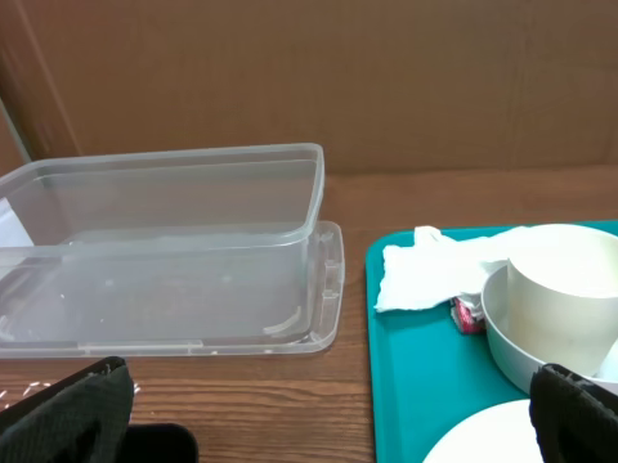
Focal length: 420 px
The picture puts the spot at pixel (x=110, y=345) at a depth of 344 mm.
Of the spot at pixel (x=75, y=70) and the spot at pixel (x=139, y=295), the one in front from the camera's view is the spot at pixel (x=139, y=295).
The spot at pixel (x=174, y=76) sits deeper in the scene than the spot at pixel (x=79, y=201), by 113 mm.
